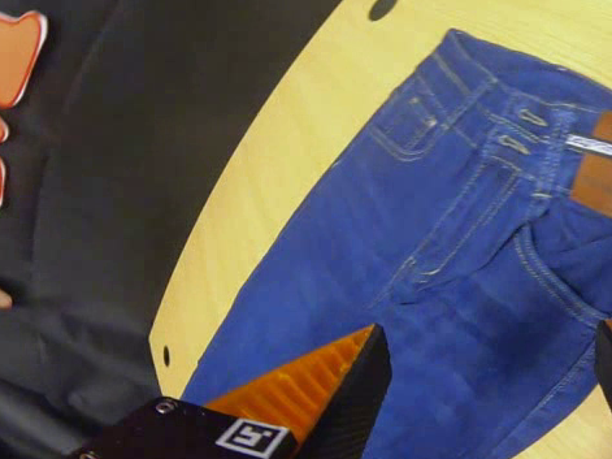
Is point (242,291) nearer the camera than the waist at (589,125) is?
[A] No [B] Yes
A
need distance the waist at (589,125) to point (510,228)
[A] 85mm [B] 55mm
A
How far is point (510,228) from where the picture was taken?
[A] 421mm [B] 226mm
B
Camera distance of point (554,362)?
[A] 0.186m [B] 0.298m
A
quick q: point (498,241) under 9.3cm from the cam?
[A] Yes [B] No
B
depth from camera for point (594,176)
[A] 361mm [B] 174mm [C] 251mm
B
